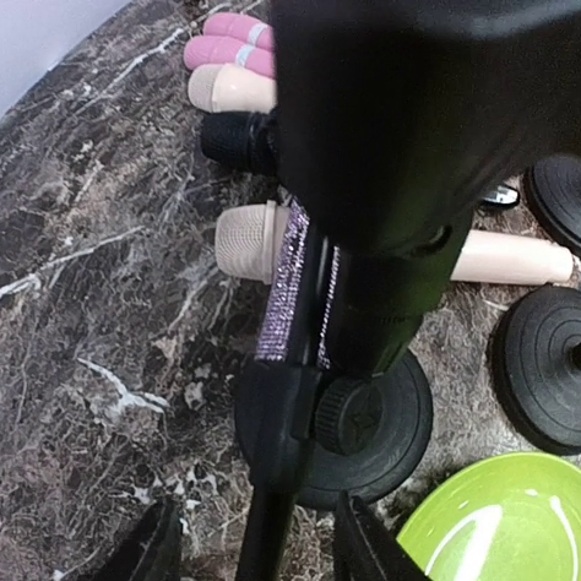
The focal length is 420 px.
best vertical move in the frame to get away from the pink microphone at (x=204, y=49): down
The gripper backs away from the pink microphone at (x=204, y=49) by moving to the right.
